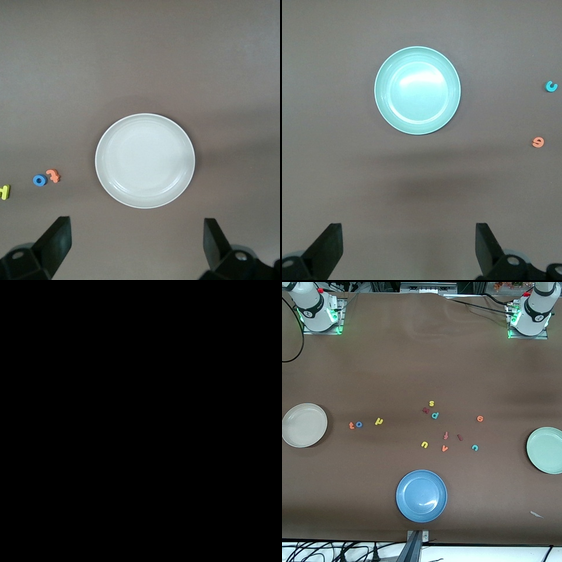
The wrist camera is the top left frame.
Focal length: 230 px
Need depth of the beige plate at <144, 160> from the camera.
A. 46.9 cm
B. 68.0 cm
A.
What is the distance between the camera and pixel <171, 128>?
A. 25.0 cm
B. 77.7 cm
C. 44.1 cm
C.
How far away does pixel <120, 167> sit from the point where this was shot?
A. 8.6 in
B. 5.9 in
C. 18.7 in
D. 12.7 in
C.
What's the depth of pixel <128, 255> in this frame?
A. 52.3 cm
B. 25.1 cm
A.
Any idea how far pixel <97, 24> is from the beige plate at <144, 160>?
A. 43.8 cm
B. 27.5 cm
B.
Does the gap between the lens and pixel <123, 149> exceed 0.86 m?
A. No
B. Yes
A.
